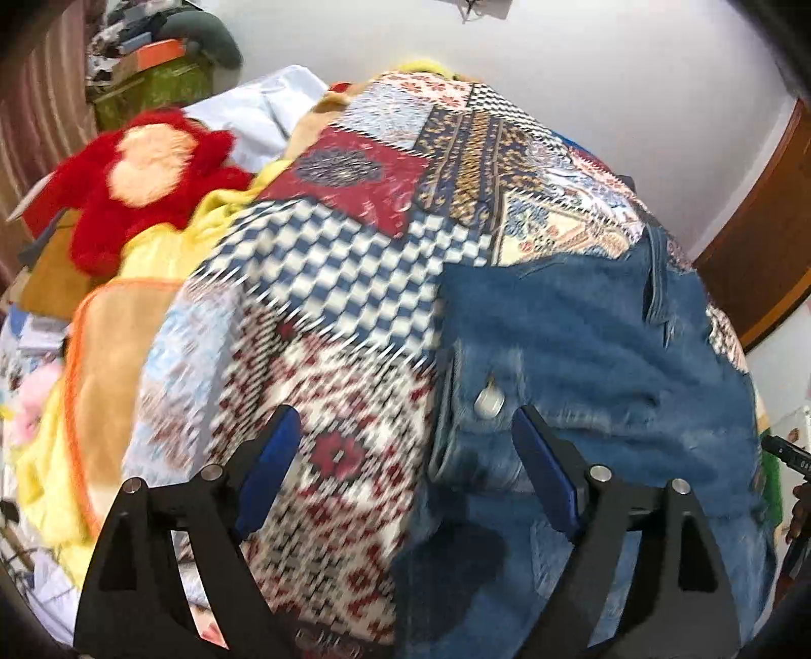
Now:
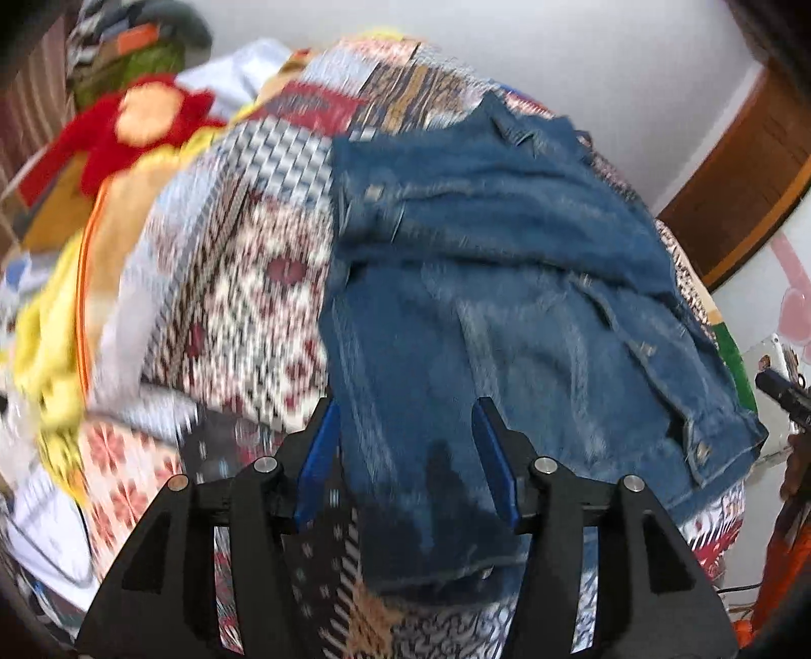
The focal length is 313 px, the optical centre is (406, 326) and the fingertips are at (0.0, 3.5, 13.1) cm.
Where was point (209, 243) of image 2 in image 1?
[230, 418]
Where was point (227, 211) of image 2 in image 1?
[251, 361]
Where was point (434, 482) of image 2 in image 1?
out of view
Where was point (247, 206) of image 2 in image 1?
[277, 346]
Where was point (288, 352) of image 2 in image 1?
[349, 560]
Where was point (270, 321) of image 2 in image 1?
[325, 527]
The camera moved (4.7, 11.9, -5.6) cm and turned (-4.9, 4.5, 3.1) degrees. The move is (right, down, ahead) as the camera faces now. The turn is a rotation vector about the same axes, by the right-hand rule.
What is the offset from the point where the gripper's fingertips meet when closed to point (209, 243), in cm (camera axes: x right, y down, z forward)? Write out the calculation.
In image 1: (230, 418)
Lens distortion: too large to triangulate
Depth: about 21.9 cm
Right of the camera: about -16.7 cm
Down from the camera: about -7.0 cm
From the fingertips = (right, down, depth) - fingertips = (-16.7, -7.0, 21.9) - (0.0, 3.5, 13.1) = (-16.7, -10.5, 8.8) cm
If I closed now, would that point be between the fingertips? no
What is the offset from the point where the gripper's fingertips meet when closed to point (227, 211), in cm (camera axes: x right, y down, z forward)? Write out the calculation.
In image 1: (251, 361)
Lens distortion: too large to triangulate
Depth: about 23.6 cm
Right of the camera: about -16.2 cm
Down from the camera: about -10.5 cm
From the fingertips = (right, down, depth) - fingertips = (-16.2, -10.5, 23.6) - (0.0, 3.5, 13.1) = (-16.2, -14.0, 10.5) cm
If I closed now, would that point be between the fingertips? no
